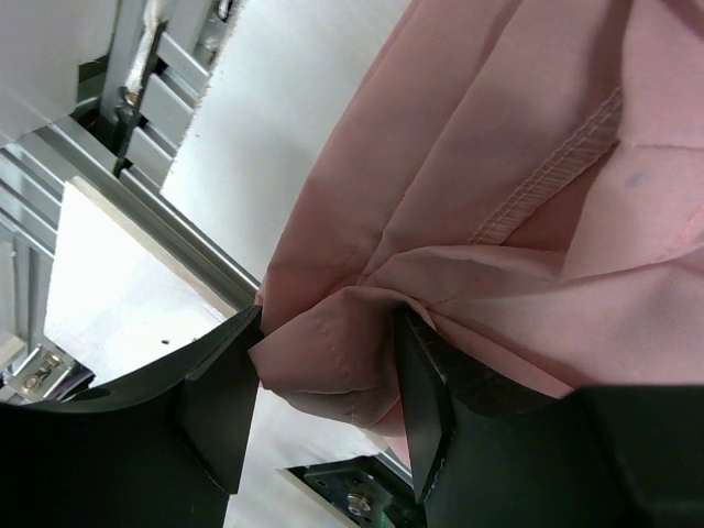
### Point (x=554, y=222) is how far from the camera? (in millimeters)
105

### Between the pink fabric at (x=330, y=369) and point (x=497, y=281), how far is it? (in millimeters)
56

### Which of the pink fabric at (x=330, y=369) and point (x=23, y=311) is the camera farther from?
point (x=23, y=311)

